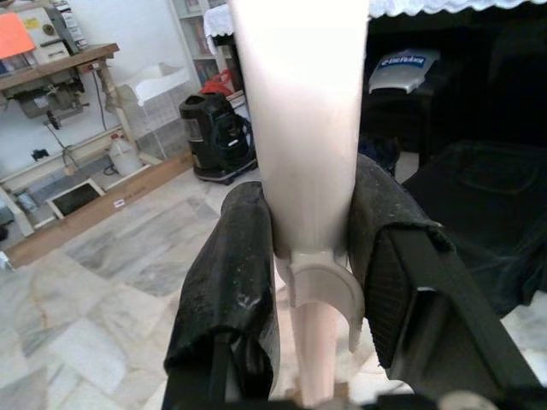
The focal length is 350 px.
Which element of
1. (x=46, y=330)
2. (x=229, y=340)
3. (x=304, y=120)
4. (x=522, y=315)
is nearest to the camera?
(x=304, y=120)

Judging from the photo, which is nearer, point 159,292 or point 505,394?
point 505,394

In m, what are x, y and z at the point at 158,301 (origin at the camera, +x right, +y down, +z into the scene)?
(-0.387, 0.336, 1.156)

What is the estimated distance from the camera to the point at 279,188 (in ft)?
0.25

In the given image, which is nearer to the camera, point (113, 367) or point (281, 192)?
point (281, 192)

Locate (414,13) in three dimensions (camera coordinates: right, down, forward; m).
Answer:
(0.405, -0.539, 0.994)

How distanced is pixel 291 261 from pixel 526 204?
3.248 feet

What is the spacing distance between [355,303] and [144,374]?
1.06 metres

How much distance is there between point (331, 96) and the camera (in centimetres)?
6.3

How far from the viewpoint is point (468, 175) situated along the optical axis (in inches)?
37.72

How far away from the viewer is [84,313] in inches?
46.62

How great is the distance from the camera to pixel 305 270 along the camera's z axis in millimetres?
79

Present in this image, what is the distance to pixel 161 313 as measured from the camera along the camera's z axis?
43.52 inches

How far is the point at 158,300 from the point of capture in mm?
1156

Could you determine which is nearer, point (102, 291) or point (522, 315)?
point (522, 315)

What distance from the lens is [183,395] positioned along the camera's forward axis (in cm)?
8.6

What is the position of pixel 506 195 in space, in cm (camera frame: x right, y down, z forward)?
(59.3, -1.4, 88.2)

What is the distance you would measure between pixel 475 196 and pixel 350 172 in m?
0.97

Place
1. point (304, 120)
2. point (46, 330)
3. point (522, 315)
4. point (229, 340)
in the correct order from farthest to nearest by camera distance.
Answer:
1. point (46, 330)
2. point (522, 315)
3. point (229, 340)
4. point (304, 120)

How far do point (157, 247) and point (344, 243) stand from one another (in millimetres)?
1408

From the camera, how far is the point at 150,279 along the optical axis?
4.097 feet

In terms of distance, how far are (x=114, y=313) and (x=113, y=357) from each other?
16.8 cm
